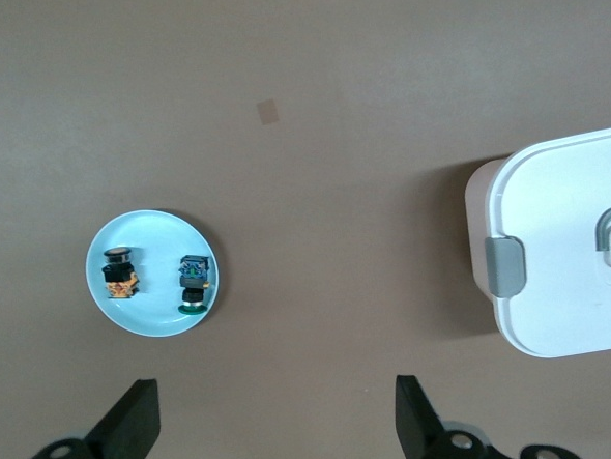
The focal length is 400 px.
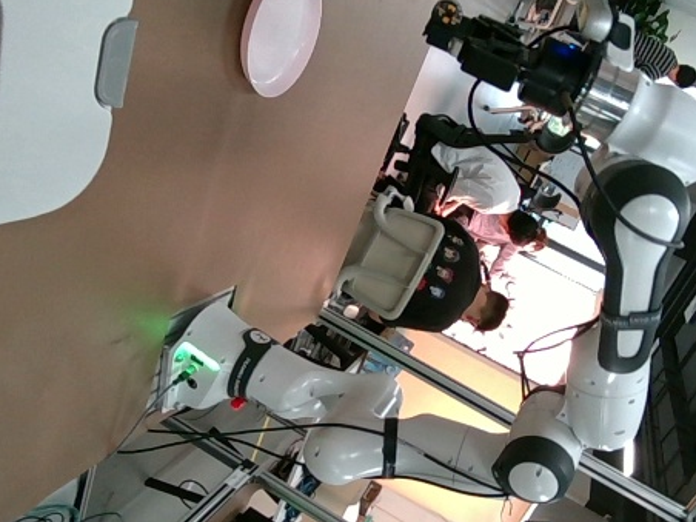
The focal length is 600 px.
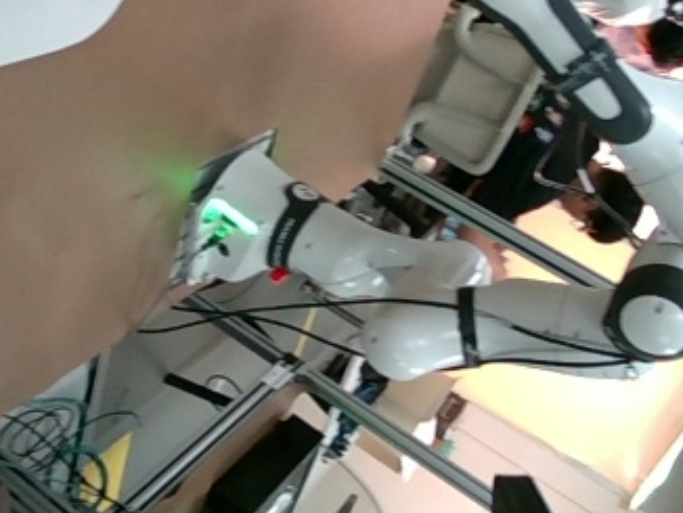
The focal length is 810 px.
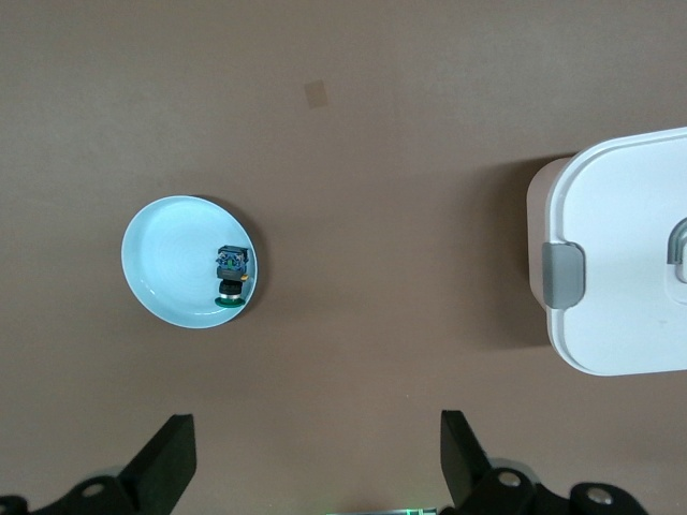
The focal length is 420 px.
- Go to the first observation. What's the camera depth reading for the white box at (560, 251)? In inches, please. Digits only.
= 16.1
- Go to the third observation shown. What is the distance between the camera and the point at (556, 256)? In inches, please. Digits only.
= 65.4
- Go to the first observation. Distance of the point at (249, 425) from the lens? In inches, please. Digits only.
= 24.3
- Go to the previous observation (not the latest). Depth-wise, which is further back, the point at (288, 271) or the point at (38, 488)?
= point at (38, 488)
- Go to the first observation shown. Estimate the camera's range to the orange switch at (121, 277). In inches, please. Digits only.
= 21.4
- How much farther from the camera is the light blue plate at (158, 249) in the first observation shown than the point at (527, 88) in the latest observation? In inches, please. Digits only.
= 3.1
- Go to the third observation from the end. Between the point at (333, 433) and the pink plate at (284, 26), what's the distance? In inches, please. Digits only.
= 23.6
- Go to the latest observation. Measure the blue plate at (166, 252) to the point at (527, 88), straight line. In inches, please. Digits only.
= 19.8
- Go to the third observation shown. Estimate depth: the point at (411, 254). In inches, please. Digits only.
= 42.0
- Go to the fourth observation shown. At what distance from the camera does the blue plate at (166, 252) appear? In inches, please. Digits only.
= 22.2
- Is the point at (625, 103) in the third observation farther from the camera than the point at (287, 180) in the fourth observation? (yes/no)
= Yes
